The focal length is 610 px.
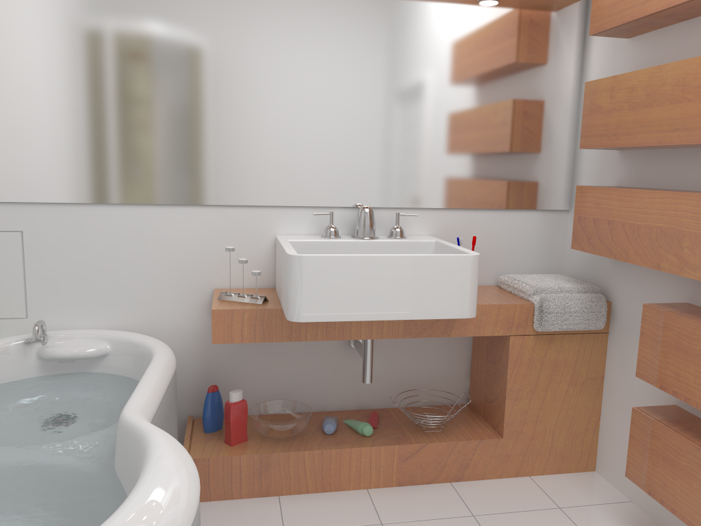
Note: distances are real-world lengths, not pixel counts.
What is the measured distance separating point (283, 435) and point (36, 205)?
1.25 m

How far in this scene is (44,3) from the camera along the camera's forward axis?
2142 mm

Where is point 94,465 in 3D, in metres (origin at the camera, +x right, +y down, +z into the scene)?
(-0.65, 0.52, 1.55)

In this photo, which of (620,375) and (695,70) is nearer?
(695,70)

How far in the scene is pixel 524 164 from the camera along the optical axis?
102 inches

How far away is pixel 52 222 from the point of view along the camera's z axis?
2270mm

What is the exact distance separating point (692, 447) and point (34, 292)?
7.50ft

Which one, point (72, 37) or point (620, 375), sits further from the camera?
point (620, 375)

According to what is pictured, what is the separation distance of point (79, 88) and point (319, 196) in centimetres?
96

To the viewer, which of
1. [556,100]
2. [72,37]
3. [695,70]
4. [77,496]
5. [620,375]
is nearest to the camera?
[77,496]

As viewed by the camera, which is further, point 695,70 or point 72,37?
point 72,37

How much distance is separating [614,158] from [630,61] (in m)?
0.36

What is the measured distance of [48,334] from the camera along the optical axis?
223cm

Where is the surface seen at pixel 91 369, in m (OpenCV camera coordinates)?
(-0.96, 0.39, 2.25)

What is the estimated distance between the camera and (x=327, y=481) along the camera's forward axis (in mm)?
2261

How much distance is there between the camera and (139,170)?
2.29 metres

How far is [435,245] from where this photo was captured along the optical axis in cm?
243

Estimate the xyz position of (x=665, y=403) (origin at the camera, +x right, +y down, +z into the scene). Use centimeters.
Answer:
(108, 48, 208)

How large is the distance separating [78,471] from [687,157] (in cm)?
203

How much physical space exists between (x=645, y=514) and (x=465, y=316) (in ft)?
3.25

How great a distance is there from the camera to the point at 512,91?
2525mm

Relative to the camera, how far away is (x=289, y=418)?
2452 millimetres

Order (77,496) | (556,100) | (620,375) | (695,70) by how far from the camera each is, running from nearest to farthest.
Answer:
(77,496) < (695,70) < (620,375) < (556,100)
